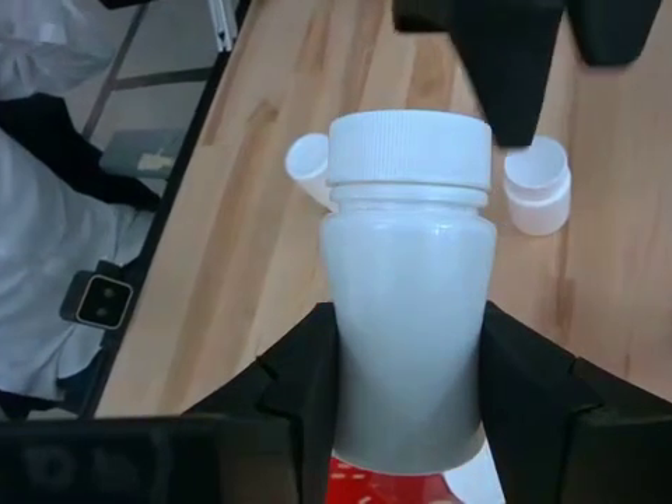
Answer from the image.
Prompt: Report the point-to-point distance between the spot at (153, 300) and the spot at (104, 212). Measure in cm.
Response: about 57.1 cm

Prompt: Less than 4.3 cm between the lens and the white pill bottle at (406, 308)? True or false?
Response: false

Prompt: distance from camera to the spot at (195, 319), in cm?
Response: about 41.9 cm

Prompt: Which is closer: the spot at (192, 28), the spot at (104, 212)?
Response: the spot at (104, 212)

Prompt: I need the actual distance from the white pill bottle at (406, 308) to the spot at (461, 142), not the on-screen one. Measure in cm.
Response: about 3.2 cm

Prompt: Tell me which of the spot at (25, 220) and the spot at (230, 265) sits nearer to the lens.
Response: the spot at (230, 265)

